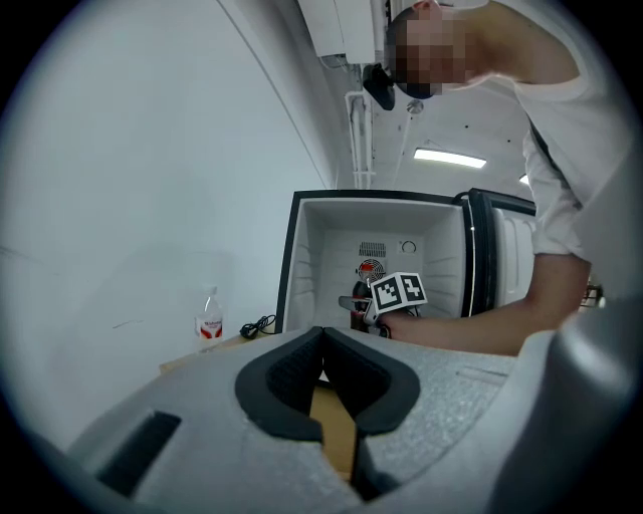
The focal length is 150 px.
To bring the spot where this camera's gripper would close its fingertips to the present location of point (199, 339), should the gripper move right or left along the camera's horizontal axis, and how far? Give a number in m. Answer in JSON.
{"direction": "left", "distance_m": 0.292}

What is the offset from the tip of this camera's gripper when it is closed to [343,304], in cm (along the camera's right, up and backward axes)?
(4.6, -7.3, -26.0)

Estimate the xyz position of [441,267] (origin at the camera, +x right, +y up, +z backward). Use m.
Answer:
(0.298, -0.032, -0.320)

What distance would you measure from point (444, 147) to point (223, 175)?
3823 mm

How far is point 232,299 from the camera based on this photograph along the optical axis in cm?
64.2

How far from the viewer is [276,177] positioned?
914mm

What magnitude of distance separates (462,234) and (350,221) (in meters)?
0.29

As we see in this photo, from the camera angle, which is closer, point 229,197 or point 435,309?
point 435,309

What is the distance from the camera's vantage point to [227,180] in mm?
561

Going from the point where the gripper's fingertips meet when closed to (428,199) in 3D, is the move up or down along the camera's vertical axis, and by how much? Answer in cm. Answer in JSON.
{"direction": "up", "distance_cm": 17.4}

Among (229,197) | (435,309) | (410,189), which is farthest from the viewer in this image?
(410,189)

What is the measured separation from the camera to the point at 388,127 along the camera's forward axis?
2220 millimetres

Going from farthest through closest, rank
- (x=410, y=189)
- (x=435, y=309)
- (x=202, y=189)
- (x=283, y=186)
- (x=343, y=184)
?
1. (x=410, y=189)
2. (x=343, y=184)
3. (x=283, y=186)
4. (x=202, y=189)
5. (x=435, y=309)

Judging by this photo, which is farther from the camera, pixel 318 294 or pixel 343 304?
pixel 318 294

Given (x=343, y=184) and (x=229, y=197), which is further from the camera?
(x=343, y=184)

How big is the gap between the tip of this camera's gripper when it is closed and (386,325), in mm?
232

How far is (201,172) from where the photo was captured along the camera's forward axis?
435 mm

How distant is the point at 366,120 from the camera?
4.568 feet

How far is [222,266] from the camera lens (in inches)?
23.10

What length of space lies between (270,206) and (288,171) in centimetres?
36.9

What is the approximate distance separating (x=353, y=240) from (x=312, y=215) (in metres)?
0.18

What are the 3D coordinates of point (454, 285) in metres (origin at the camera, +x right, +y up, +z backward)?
(0.280, -0.065, -0.257)

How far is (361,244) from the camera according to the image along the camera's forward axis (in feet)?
1.69

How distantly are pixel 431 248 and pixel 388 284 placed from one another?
235mm

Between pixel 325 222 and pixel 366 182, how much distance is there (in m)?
2.74

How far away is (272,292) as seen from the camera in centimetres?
97.4

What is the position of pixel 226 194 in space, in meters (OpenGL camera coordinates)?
(-0.413, 0.263, -0.571)
